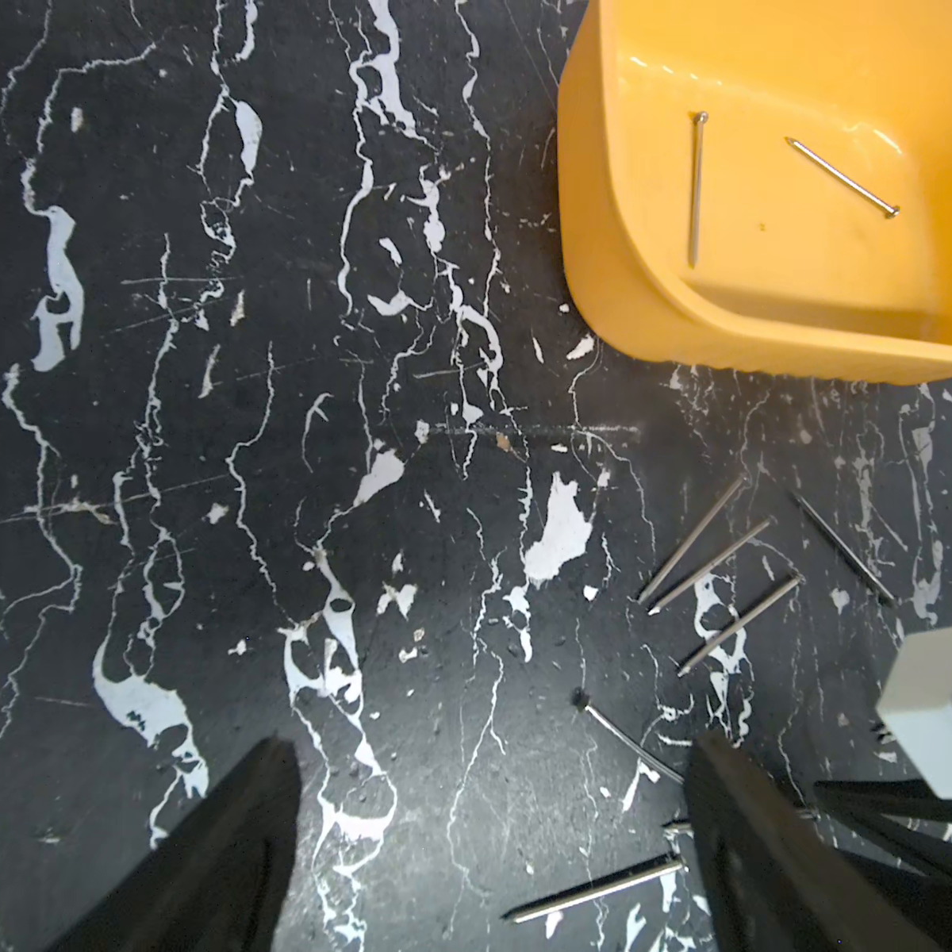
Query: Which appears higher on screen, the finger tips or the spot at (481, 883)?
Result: The finger tips.
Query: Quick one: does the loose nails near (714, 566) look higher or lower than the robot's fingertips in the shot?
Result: Higher.
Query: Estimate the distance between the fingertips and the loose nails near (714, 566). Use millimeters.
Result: ~162 millimetres.
